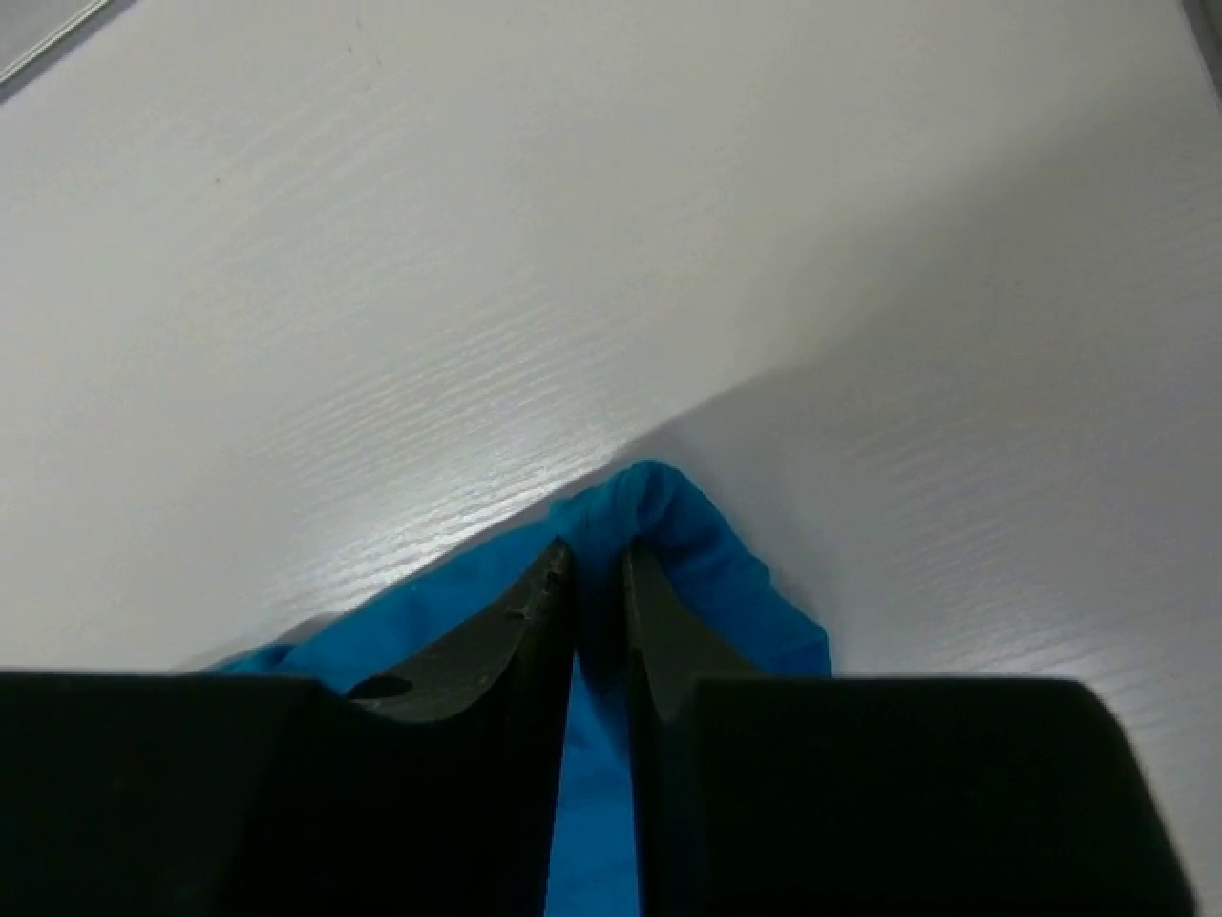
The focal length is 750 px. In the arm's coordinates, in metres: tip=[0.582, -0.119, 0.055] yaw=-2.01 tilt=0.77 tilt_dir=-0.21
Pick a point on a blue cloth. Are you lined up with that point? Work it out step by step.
Blue cloth: at (652, 505)
Spot straight below the gripper: (599, 548)
Offset right in the picture ≈ 0.009 m
Offset up in the picture ≈ 0.007 m
Picture right, in the arm's axes = (cos(yaw), sin(yaw)) = (cos(-2.01), sin(-2.01)) = (-0.425, -0.905)
Picture up, in the arm's axes = (-sin(yaw), cos(yaw)) = (0.905, -0.425)
Move = offset right * picture right + offset up * picture up = 0.009 * (-0.425, -0.905) + 0.007 * (0.905, -0.425) = (0.003, -0.011) m
Goal = tip + move = (0.582, -0.119) + (0.003, -0.011) = (0.585, -0.130) m
Distance to move = sqrt(0.003^2 + (-0.011)^2) = 0.011 m
Lined up (within 0.02 m)? 0.011 < 0.02, so yes
